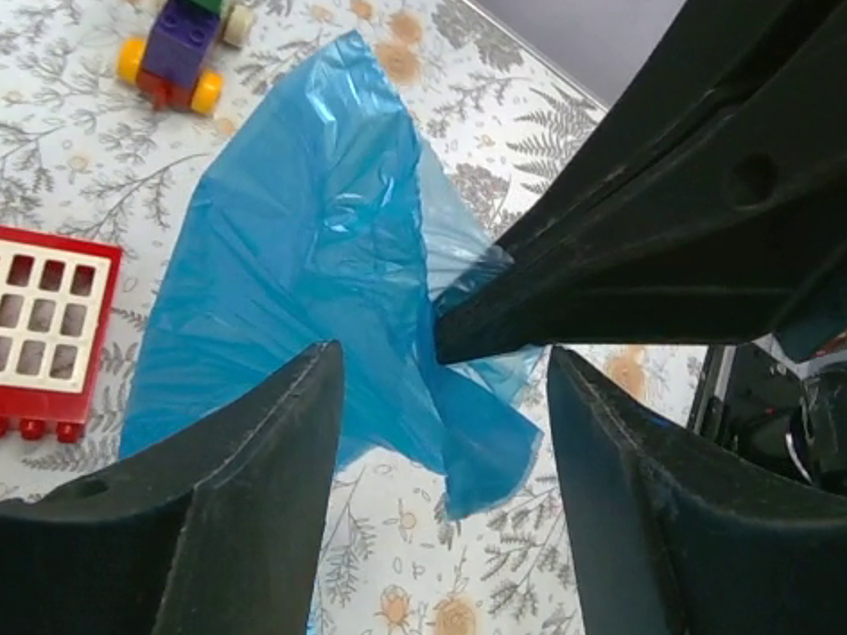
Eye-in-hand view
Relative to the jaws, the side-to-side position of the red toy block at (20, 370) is 20.4 centimetres left.
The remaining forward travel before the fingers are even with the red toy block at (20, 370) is 9.6 centimetres.
